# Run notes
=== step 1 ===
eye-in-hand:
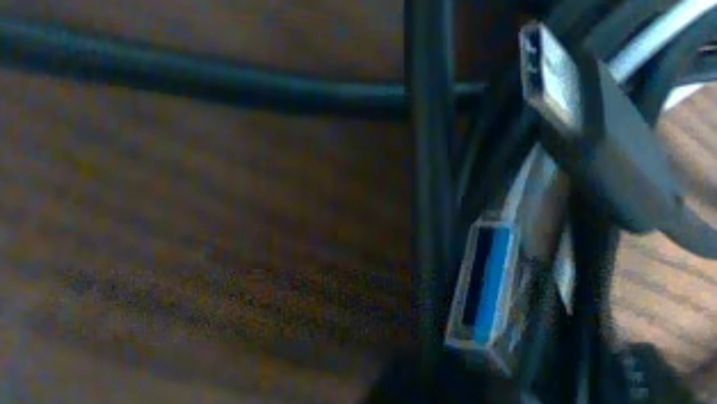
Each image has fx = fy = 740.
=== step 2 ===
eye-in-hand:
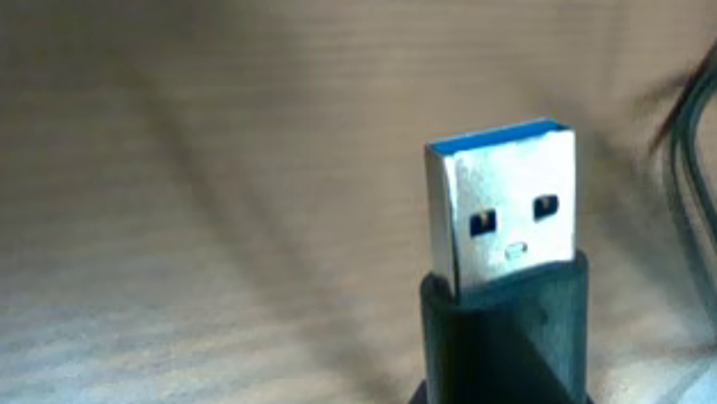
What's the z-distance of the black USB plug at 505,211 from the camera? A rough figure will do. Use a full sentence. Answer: The black USB plug at 505,211 has a depth from the camera of 0.07 meters.
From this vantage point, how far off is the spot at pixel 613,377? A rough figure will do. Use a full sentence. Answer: In this image, the depth of the spot at pixel 613,377 is roughly 0.24 meters.
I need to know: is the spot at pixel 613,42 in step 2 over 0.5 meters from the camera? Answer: No.
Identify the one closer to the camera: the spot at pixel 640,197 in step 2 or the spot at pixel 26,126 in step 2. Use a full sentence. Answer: Looking at the spot at pixel 640,197 in step 2 and the spot at pixel 26,126 in step 2, the camera sits closer to the spot at pixel 26,126 in step 2.
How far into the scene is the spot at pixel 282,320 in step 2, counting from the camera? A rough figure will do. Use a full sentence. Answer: From where the picture was taken, the spot at pixel 282,320 in step 2 is about 0.18 meters away.
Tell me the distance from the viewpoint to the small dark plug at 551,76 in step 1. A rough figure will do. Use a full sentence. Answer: The small dark plug at 551,76 in step 1 sits 0.08 meters from the camera.
